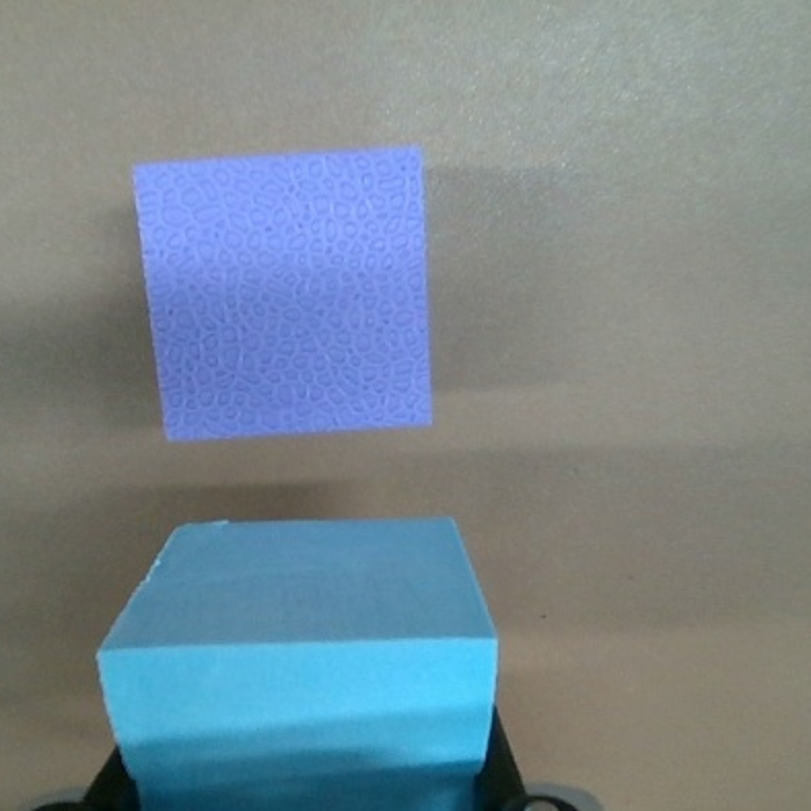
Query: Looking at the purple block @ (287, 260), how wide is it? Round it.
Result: ~6 centimetres
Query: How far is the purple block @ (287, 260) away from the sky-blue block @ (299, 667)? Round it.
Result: ~9 centimetres
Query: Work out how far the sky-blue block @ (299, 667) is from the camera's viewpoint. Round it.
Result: ~12 centimetres
